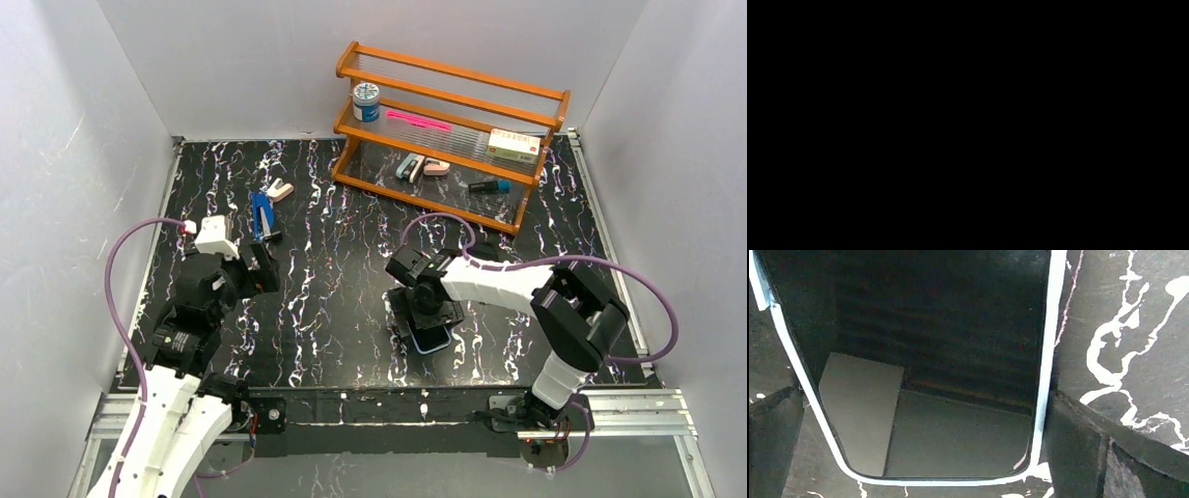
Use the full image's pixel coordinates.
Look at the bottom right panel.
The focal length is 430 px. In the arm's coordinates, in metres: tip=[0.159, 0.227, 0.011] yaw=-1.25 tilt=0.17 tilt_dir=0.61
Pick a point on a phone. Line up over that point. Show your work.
Phone: pixel (917, 255)
Where the gripper would land: (918, 398)
Error right in the picture ≈ 0.002 m
Error up in the picture ≈ 0.055 m
Picture right, in the arm's axes = (cos(yaw), sin(yaw)) = (cos(-1.25), sin(-1.25)) = (0.315, -0.949)
Picture up, in the arm's axes = (-sin(yaw), cos(yaw)) = (0.949, 0.315)
Move = error right × picture right + error up × picture up = 0.002 × (0.315, -0.949) + 0.055 × (0.949, 0.315) = (0.053, 0.015) m
Goal = tip + move = (0.159, 0.227) + (0.053, 0.015) = (0.212, 0.242) m
Distance to move = √(0.053² + 0.015²) = 0.055 m
Lined up already (within 0.02 m)? 0.055 ≥ 0.02, so no
